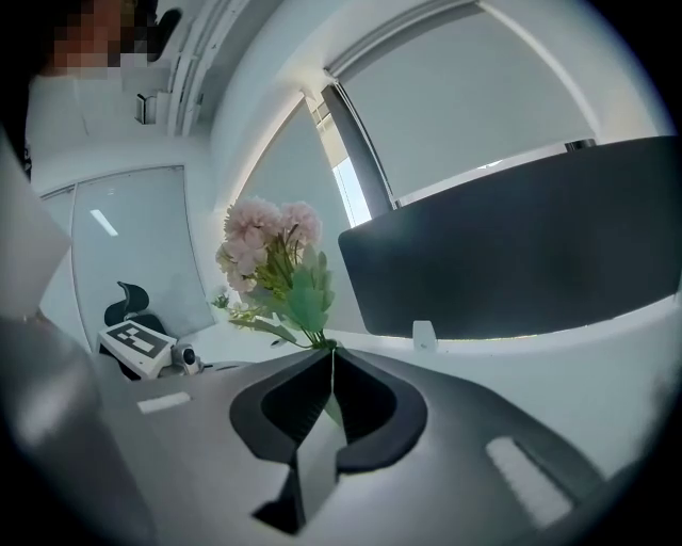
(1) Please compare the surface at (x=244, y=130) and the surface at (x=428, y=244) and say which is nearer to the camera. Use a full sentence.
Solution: Weighing the surface at (x=244, y=130) against the surface at (x=428, y=244) for camera distance, the nearer is the surface at (x=428, y=244).
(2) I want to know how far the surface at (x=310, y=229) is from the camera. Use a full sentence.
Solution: The camera depth at the surface at (x=310, y=229) is 15.0 centimetres.
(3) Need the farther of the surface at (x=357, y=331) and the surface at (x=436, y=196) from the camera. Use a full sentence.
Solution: Of the surface at (x=357, y=331) and the surface at (x=436, y=196), the camera is farther from the surface at (x=357, y=331).
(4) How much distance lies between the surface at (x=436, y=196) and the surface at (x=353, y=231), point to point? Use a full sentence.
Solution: Taking depth into account, the surface at (x=436, y=196) and the surface at (x=353, y=231) are 15.5 centimetres apart.
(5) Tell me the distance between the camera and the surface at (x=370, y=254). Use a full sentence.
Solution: From where the picture was taken, the surface at (x=370, y=254) is about 28.9 centimetres away.
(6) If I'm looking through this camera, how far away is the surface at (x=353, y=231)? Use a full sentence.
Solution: The surface at (x=353, y=231) is at a depth of 30.0 centimetres.
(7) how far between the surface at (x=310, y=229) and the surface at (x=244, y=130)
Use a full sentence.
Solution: The straight-line distance between the surface at (x=310, y=229) and the surface at (x=244, y=130) is 95.4 centimetres.
